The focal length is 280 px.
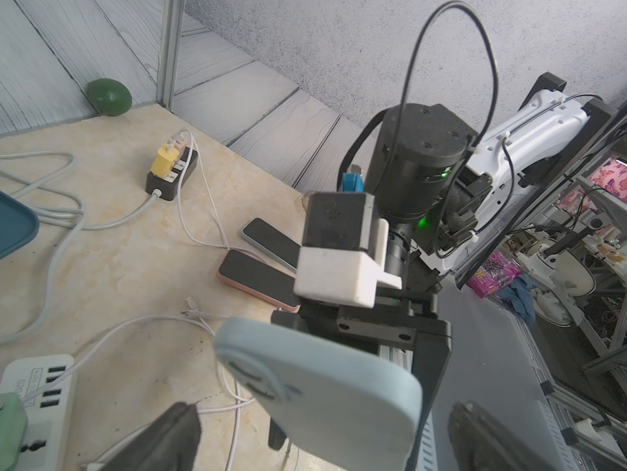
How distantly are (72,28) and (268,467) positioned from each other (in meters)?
0.721

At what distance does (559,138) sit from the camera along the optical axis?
0.330 metres

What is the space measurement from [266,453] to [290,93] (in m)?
0.723

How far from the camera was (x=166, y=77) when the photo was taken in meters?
0.727

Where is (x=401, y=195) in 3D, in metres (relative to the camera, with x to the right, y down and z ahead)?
(0.061, -0.025, 0.191)

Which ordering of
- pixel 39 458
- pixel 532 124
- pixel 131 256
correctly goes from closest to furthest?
pixel 39 458, pixel 532 124, pixel 131 256

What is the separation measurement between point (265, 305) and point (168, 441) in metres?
0.393

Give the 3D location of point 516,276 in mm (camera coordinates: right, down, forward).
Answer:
(629, 119, 845)

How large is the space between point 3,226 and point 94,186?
0.474 ft

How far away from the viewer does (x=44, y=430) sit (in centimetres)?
22.6

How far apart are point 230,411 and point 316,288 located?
0.987ft

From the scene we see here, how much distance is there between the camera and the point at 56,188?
1.385ft

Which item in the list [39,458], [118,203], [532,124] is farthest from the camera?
[118,203]

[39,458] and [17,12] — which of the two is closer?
[39,458]

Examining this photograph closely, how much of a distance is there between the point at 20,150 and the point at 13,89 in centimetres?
9.7

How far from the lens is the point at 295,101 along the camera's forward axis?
0.748 metres

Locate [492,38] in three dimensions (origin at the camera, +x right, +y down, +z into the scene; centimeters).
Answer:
(39.1, -39.9, 62.0)

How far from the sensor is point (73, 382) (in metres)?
0.260

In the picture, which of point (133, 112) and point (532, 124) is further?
point (133, 112)

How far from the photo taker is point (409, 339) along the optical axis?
16.4 cm

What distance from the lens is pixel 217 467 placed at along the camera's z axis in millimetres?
284

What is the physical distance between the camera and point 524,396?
1.988 feet

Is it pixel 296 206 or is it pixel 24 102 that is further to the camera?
pixel 296 206
